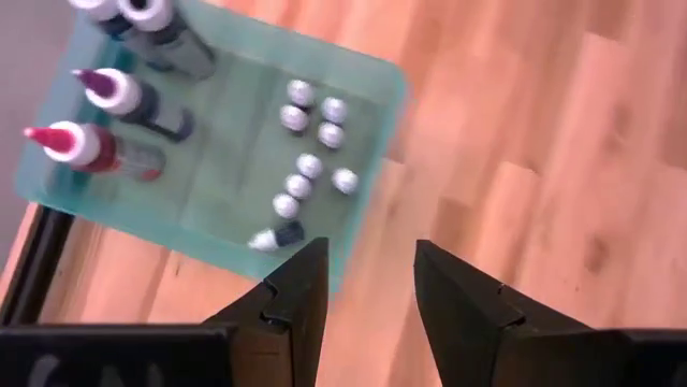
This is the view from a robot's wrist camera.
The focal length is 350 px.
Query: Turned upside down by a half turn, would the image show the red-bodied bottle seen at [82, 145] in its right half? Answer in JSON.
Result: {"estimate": "yes"}
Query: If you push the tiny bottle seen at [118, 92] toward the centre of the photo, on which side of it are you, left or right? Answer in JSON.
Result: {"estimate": "left"}
